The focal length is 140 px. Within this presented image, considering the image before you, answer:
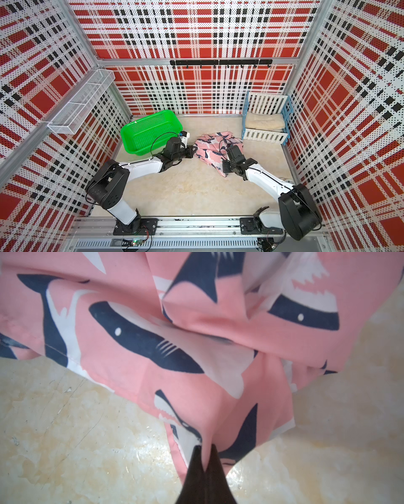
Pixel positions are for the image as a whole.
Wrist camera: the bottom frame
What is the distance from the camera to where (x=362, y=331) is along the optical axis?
0.151 metres

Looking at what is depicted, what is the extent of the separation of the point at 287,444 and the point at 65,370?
1.019 ft

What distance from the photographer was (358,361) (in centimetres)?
14.9

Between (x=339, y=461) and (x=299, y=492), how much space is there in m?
0.050

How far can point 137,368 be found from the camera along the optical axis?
0.320 ft

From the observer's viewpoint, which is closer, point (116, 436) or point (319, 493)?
point (319, 493)

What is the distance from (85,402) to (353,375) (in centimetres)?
32.9

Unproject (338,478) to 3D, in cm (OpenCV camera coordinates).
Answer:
(13.7, 9.7, 14.3)

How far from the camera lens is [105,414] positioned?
192mm

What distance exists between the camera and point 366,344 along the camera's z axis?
0.149m

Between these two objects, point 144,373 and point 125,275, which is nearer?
point 144,373

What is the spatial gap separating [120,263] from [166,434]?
0.547 ft

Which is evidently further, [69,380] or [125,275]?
[69,380]

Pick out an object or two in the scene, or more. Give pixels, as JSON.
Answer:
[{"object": "shorts", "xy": [175, 343]}]

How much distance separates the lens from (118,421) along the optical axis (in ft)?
0.616

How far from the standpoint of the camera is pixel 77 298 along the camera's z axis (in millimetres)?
103

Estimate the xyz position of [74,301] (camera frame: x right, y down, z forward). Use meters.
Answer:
(-0.094, -0.051, 0.103)

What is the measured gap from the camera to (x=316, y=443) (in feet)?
0.488
